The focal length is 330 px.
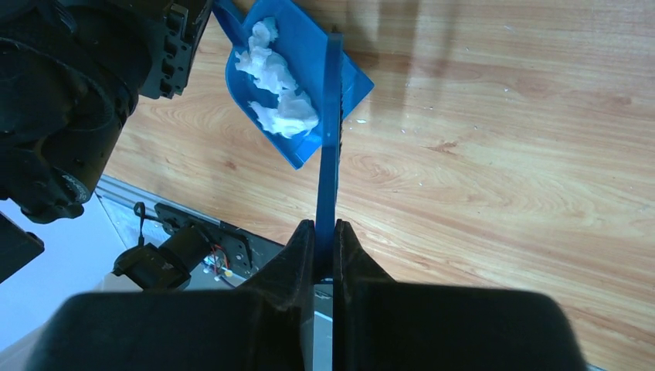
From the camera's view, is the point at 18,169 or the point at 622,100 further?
the point at 622,100

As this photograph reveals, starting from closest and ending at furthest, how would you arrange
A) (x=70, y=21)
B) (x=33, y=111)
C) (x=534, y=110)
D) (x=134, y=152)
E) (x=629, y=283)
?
(x=33, y=111), (x=70, y=21), (x=534, y=110), (x=629, y=283), (x=134, y=152)

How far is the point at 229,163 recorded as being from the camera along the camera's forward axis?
0.418 metres

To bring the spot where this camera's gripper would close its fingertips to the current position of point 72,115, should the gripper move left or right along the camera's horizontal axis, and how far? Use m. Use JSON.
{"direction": "left", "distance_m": 0.107}

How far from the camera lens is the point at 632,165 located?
0.215 metres

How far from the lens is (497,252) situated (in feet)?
0.993

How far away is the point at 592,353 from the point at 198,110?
0.482 m

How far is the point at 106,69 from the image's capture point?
7.30 inches

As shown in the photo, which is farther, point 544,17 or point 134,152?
point 134,152

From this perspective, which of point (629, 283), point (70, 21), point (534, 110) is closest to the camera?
point (70, 21)

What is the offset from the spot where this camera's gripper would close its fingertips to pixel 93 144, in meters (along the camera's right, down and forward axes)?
(-0.116, -0.039, 0.024)

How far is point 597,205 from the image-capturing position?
239 mm

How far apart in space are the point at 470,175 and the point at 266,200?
0.816 ft

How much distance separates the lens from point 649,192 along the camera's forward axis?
0.219 m

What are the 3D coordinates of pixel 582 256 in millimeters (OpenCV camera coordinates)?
(210, 59, 266)

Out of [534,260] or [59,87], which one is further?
[534,260]

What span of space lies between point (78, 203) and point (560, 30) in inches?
11.60

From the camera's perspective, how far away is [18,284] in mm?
599

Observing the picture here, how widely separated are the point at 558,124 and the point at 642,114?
1.63 inches

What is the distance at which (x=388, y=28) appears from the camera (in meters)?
0.240

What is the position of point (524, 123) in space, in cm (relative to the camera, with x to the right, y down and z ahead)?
(14.1, -4.3, 23.2)

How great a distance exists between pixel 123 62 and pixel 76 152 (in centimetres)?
6.5

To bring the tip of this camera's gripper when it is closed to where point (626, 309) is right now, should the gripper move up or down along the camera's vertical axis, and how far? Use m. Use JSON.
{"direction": "down", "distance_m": 0.087}

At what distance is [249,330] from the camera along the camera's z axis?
0.108ft

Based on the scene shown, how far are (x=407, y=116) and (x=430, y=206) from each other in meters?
0.092

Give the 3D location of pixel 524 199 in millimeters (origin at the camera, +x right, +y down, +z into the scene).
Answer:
(160, 12, 263)

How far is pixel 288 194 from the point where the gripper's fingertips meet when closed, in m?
0.251
